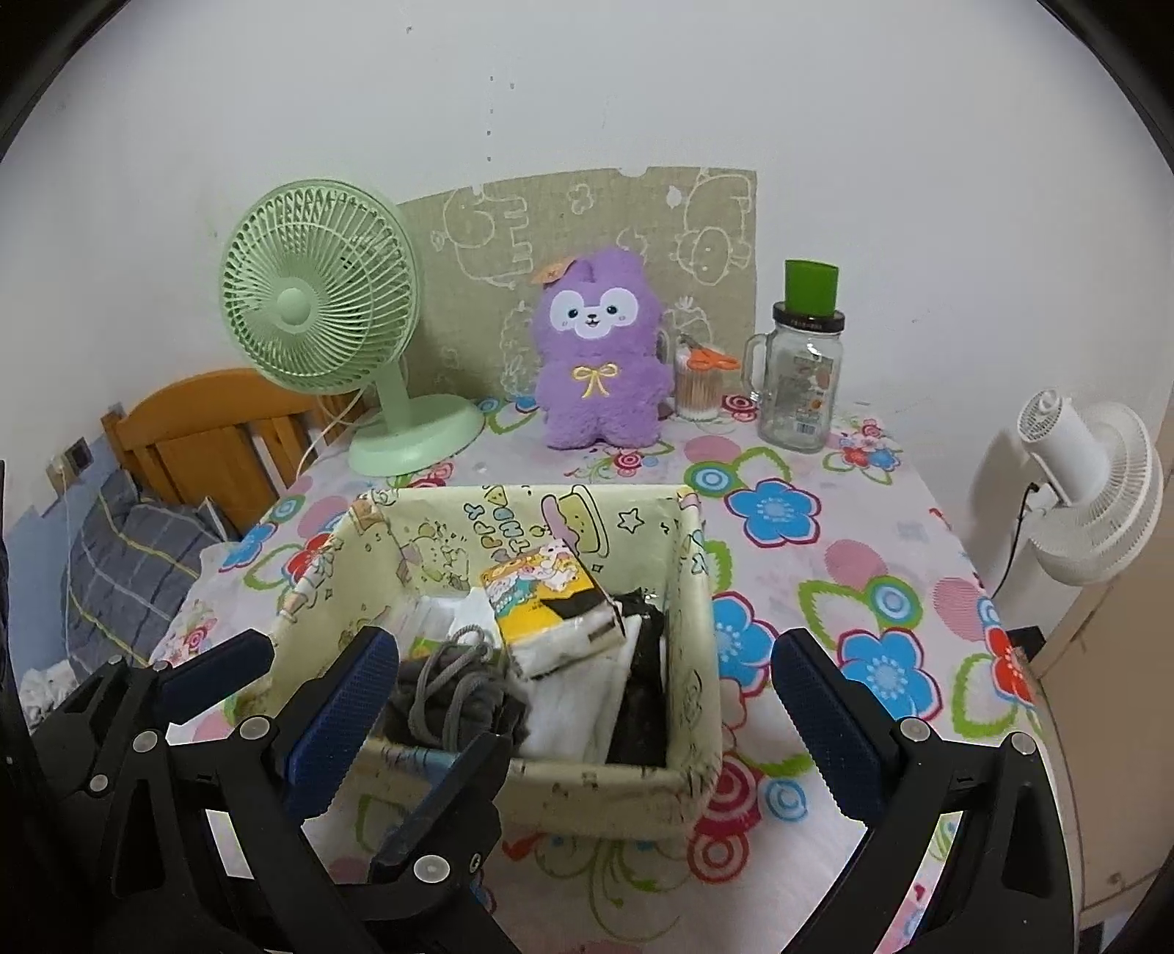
The span of the purple plush toy from edge to edge is 12.3 centimeters.
Depth comparison of the purple plush toy and the pale yellow cartoon-print fabric box: the farther is the purple plush toy.
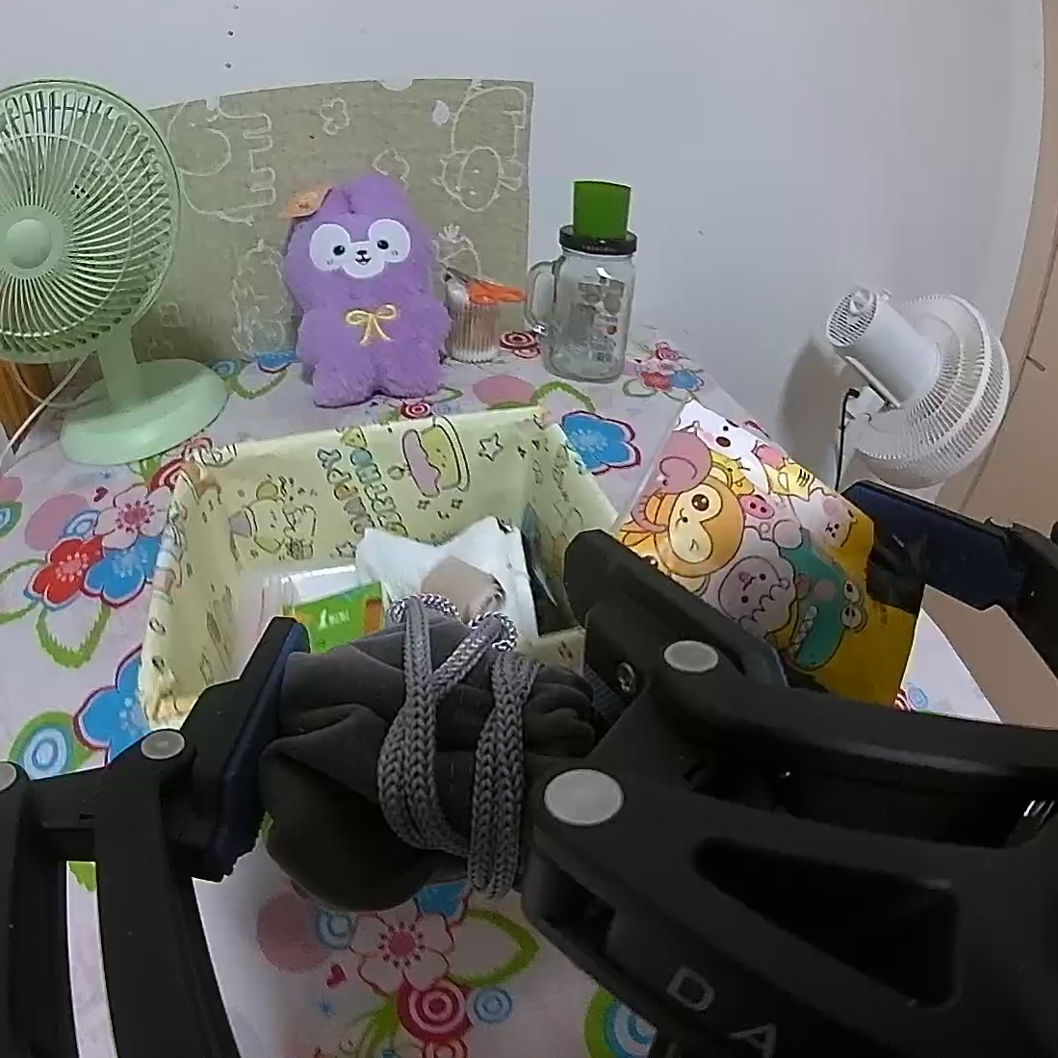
Depth comparison of the purple plush toy and the cartoon-print fabric box near (290,499): the farther is the purple plush toy.
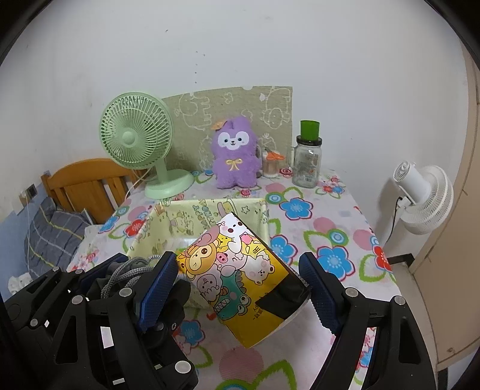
Depth comparison of the yellow cartoon tissue pack and the purple plush toy: the farther is the purple plush toy.
